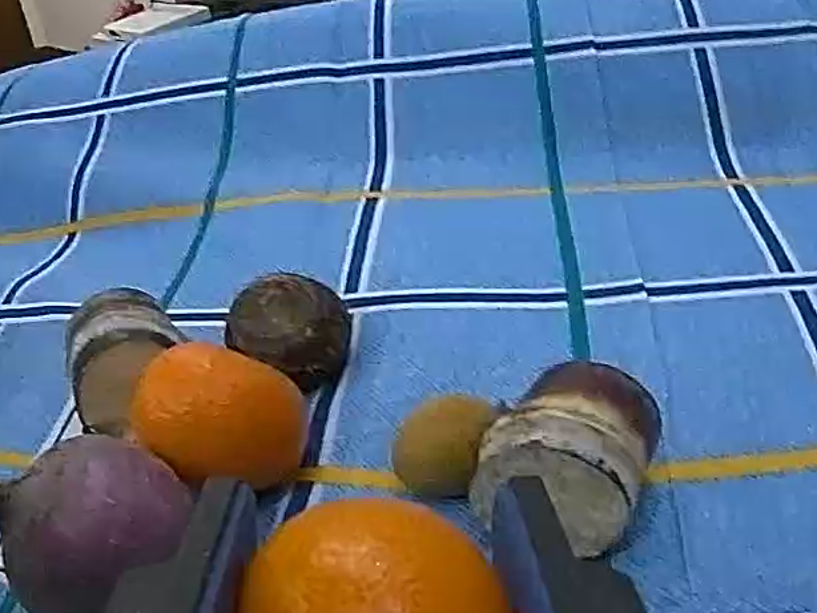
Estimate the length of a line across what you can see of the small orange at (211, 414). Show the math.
True size: about 4.6 cm
Opposite edges: (131, 401), (305, 430)
Size in the image = sqrt((305 - 131)^2 + (430 - 401)^2) = 176 px
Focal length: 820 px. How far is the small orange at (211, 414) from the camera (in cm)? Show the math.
Distance from the camera = focal length * true size / size in the image = 820 * 4.6 / 176 = 21.4 cm
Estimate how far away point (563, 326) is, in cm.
25.3
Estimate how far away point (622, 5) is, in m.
0.36
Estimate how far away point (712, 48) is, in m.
0.34
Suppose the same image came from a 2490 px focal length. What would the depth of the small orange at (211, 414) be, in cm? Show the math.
Distance from the camera = focal length * true size / size in the image = 2490 * 4.6 / 176 = 65.1 cm
